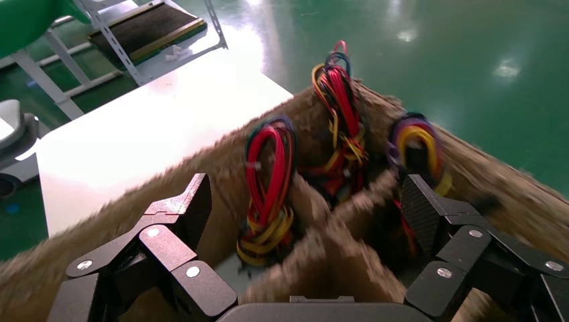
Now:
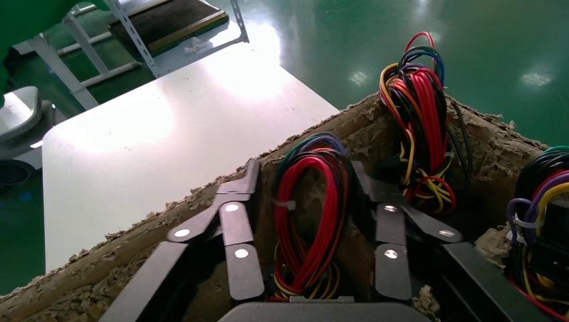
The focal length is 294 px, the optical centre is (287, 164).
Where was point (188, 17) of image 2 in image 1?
[167, 26]
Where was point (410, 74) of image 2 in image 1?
[329, 71]
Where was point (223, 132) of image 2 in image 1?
[206, 131]
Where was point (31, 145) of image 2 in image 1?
[16, 158]
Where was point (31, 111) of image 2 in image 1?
[15, 124]
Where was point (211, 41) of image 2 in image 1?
[190, 48]
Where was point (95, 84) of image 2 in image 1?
[79, 94]
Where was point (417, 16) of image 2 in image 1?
[388, 17]
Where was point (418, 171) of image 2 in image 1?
[343, 138]
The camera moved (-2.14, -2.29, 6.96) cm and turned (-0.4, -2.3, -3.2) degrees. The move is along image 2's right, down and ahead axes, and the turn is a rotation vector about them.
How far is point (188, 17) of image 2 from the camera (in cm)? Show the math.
Match in image 1: (167, 26)
Lens distortion: small
With the camera's turn undone = (167, 26) rotated by (0.4, 2.3, 3.2) degrees = (188, 19)
Parallax in y = 19 - 17 = 2 px, too small to triangulate
Depth ≈ 156.3 cm
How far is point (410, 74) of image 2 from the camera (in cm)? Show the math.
Match in image 1: (329, 71)
Lens distortion: small
With the camera's turn undone = (329, 71) rotated by (0.4, 2.3, 3.2) degrees = (346, 71)
Parallax in x = 346 - 410 = -64 px
Pixels from centre = 346 - 287 = 59 px
Depth = (focal length * move right - pixels from centre * move ahead) / parallax = (294 * (-2.14) - 59 * 6.96) / (-64) = (-629.16 - 410.64) / (-64) = -1039.8 / (-64) = 16.2 cm
